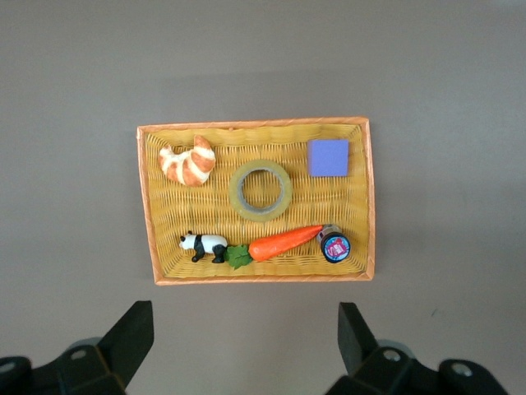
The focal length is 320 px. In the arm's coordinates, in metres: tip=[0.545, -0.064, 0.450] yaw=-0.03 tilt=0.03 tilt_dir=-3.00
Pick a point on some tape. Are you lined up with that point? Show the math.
Tape: at (256, 214)
Where the gripper would land: (267, 214)
Error right in the image ~ -0.018 m
Error up in the image ~ 0.001 m
Image right, in the arm's axes = (cos(yaw), sin(yaw)) = (cos(-0.03), sin(-0.03)) = (1.000, -0.030)
Image up, in the arm's axes = (-sin(yaw), cos(yaw)) = (0.030, 1.000)
Move = error right * image right + error up * image up = -0.018 * (1.000, -0.030) + 0.001 * (0.030, 1.000) = (-0.018, 0.002) m
Goal = tip + move = (0.545, -0.064) + (-0.018, 0.002) = (0.527, -0.062) m
Distance to move = sqrt((-0.018)**2 + 0.002**2) = 0.018 m
Lined up (within 0.02 m)? 0.018 < 0.02, so yes
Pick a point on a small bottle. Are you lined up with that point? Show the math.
Small bottle: at (334, 244)
Where the gripper would land: (267, 214)
Error right in the image ~ 0.113 m
Error up in the image ~ -0.047 m
Image right, in the arm's axes = (cos(yaw), sin(yaw)) = (cos(-0.03), sin(-0.03)) = (1.000, -0.030)
Image up, in the arm's axes = (-sin(yaw), cos(yaw)) = (0.030, 1.000)
Move = error right * image right + error up * image up = 0.113 * (1.000, -0.030) + (-0.047) * (0.030, 1.000) = (0.112, -0.050) m
Goal = tip + move = (0.545, -0.064) + (0.112, -0.050) = (0.657, -0.114) m
Distance to move = sqrt(0.112**2 + (-0.050)**2) = 0.123 m
Lined up (within 0.02 m)? 0.123 >= 0.02, so no
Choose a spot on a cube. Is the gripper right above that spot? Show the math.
Cube: at (327, 155)
Where the gripper would land: (267, 214)
Error right in the image ~ 0.104 m
Error up in the image ~ 0.101 m
Image right, in the arm's axes = (cos(yaw), sin(yaw)) = (cos(-0.03), sin(-0.03)) = (1.000, -0.030)
Image up, in the arm's axes = (-sin(yaw), cos(yaw)) = (0.030, 1.000)
Move = error right * image right + error up * image up = 0.104 * (1.000, -0.030) + 0.101 * (0.030, 1.000) = (0.107, 0.098) m
Goal = tip + move = (0.545, -0.064) + (0.107, 0.098) = (0.652, 0.034) m
Distance to move = sqrt(0.107**2 + 0.098**2) = 0.145 m
Lined up (within 0.02 m)? 0.145 >= 0.02, so no
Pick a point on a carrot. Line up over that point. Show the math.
Carrot: at (264, 248)
Where the gripper would land: (267, 214)
Error right in the image ~ -0.006 m
Error up in the image ~ -0.065 m
Image right, in the arm's axes = (cos(yaw), sin(yaw)) = (cos(-0.03), sin(-0.03)) = (1.000, -0.030)
Image up, in the arm's axes = (-sin(yaw), cos(yaw)) = (0.030, 1.000)
Move = error right * image right + error up * image up = -0.006 * (1.000, -0.030) + (-0.065) * (0.030, 1.000) = (-0.008, -0.065) m
Goal = tip + move = (0.545, -0.064) + (-0.008, -0.065) = (0.537, -0.129) m
Distance to move = sqrt((-0.008)**2 + (-0.065)**2) = 0.065 m
Lined up already (within 0.02 m)? 0.065 >= 0.02, so no
